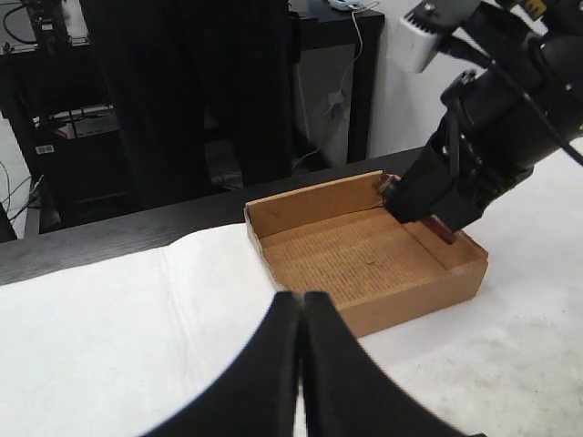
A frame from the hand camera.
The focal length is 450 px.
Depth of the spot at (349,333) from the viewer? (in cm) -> 9.3 cm
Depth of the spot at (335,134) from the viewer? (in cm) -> 174.7 cm
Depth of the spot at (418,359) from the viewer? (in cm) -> 32.6 cm
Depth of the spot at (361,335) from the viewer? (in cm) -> 34.3 cm
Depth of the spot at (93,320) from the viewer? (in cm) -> 36.6 cm
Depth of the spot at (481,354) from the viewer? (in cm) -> 32.8 cm
